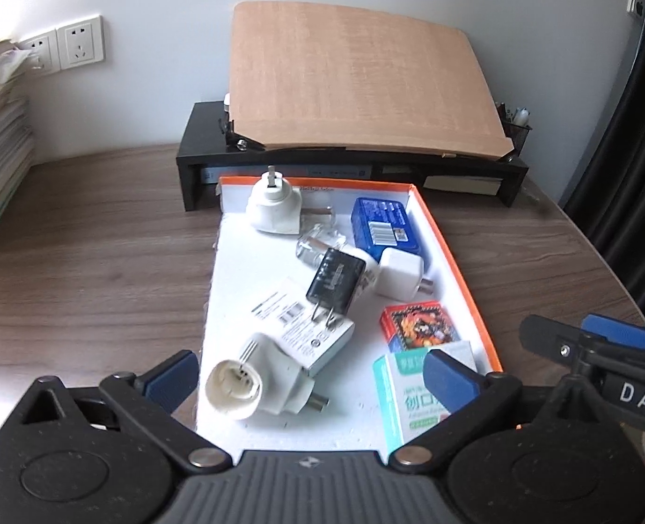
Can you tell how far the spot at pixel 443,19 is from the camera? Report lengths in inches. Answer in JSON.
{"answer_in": 18.4}
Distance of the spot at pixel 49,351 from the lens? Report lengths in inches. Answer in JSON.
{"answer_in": 9.5}
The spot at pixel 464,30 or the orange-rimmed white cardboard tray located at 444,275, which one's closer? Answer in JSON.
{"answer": "orange-rimmed white cardboard tray located at 444,275"}
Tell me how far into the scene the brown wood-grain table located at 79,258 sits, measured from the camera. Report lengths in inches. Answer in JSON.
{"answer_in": 12.8}
